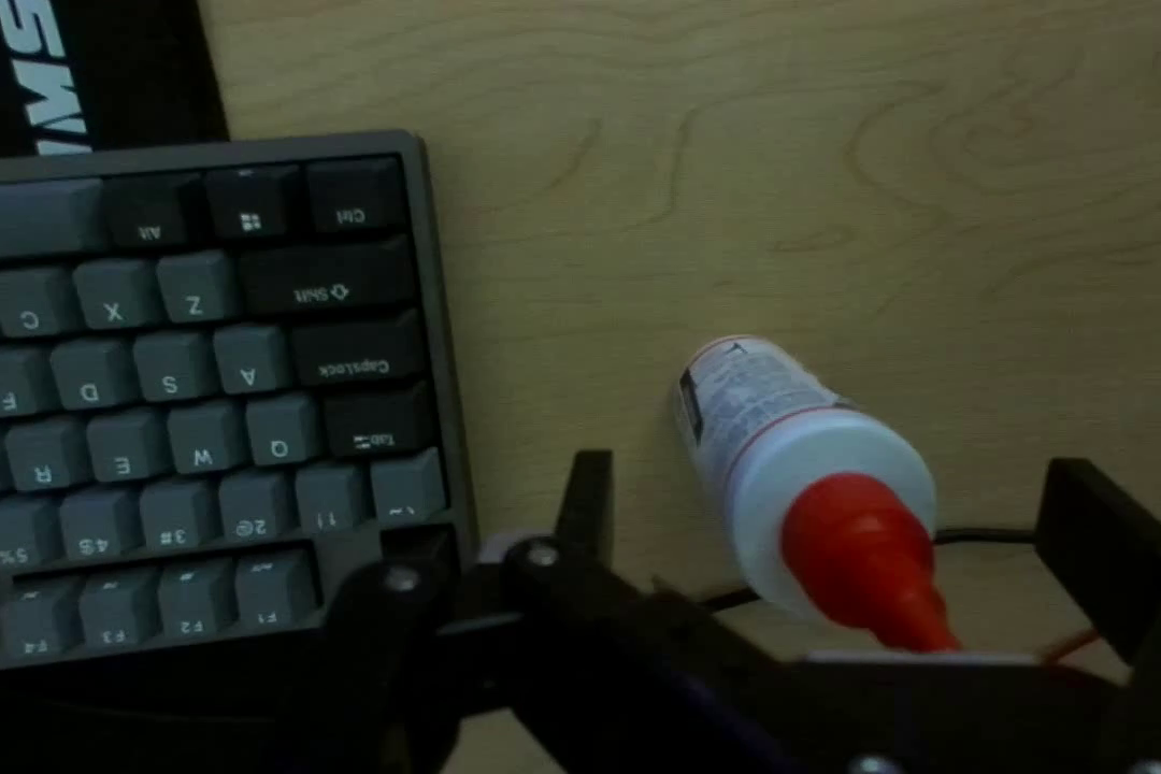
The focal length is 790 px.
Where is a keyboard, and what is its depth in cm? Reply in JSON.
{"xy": [227, 377], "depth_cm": 20.5}
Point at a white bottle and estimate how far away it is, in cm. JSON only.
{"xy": [758, 415], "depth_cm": 17.2}
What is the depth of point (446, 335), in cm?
22.1
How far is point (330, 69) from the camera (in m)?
0.219
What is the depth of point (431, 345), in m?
0.217
